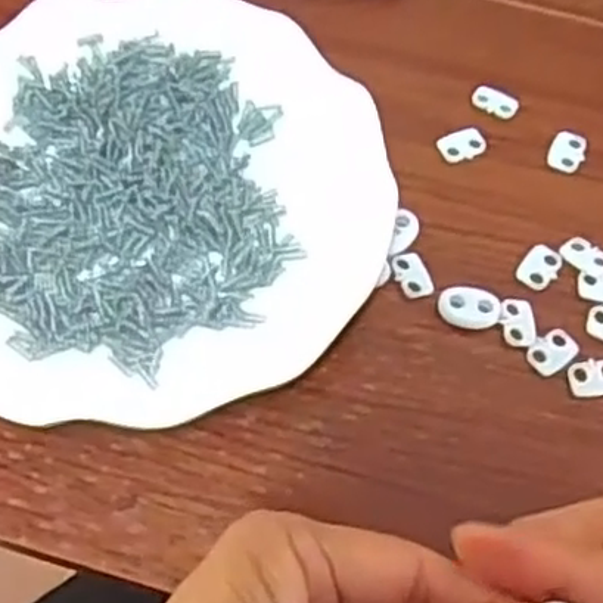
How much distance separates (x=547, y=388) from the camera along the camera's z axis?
345 millimetres

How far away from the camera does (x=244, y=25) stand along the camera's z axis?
0.39m

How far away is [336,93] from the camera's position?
1.228 ft

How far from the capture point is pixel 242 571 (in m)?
0.23

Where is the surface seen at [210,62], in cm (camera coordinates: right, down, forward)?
(-3.7, -9.7, 38.4)

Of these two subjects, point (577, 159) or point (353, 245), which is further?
point (577, 159)

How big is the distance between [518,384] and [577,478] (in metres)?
0.04

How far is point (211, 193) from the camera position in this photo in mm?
358

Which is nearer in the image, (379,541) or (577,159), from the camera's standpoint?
(379,541)

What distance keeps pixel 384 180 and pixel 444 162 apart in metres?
0.04

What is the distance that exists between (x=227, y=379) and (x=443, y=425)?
78 millimetres

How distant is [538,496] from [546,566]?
9.8 cm

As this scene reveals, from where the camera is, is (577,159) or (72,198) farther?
(577,159)

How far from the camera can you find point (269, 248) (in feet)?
1.16

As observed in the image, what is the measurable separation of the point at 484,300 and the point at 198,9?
0.17 m

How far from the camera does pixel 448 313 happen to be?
0.35m

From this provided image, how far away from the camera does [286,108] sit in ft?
1.24

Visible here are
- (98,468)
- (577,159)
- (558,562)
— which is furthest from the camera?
(577,159)

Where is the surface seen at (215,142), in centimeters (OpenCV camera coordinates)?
(-3.4, -6.2, 37.2)

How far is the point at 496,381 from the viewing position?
346 millimetres

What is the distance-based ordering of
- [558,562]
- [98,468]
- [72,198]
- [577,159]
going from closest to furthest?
[558,562], [98,468], [72,198], [577,159]

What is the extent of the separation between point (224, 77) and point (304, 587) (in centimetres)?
22.2

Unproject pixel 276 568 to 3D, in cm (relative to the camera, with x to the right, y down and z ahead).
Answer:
(-0.6, 6.5, 23.2)
